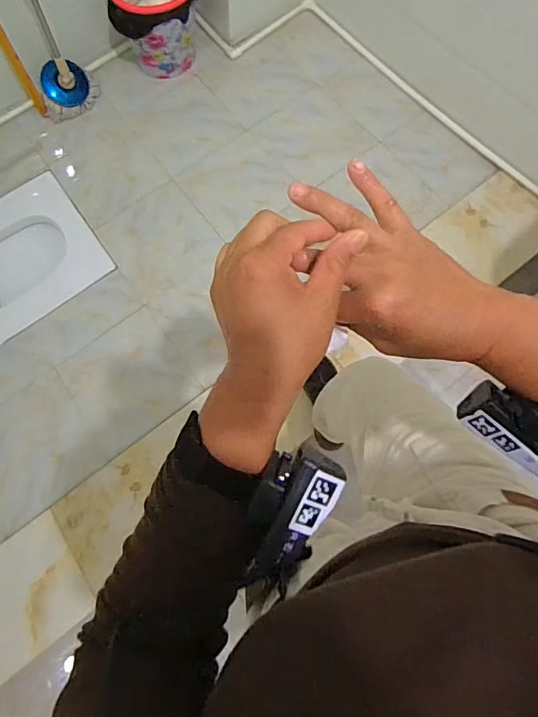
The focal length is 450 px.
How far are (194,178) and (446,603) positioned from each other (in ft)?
4.43

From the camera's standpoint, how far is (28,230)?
4.421 feet

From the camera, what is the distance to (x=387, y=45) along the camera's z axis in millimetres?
1368

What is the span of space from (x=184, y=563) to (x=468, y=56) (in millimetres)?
1516

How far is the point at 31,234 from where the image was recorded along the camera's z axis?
1.34 metres

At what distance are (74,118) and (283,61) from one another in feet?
2.42

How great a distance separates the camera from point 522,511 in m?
0.50

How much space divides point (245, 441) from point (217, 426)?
0.063ft

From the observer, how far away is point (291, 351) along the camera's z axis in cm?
26.1

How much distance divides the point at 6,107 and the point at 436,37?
141.8 cm

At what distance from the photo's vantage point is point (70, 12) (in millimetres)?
1114

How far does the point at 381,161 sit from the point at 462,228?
298 mm

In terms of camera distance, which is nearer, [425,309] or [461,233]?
[425,309]

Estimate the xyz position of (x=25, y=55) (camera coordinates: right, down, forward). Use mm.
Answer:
(-733, -909, 1129)

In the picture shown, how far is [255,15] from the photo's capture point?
1327 mm

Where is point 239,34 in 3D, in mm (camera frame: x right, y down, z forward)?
(-102, -1106, 1355)

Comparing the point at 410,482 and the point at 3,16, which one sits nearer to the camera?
the point at 410,482

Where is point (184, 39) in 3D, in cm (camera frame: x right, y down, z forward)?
(-27.2, -102.0, 125.1)

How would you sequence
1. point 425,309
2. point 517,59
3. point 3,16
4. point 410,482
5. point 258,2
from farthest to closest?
point 258,2
point 517,59
point 3,16
point 410,482
point 425,309

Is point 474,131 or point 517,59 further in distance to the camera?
point 474,131

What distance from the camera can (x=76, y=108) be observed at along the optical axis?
4.348 feet

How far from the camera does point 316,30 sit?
139.6 cm

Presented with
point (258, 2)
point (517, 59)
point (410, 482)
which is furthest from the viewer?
point (258, 2)
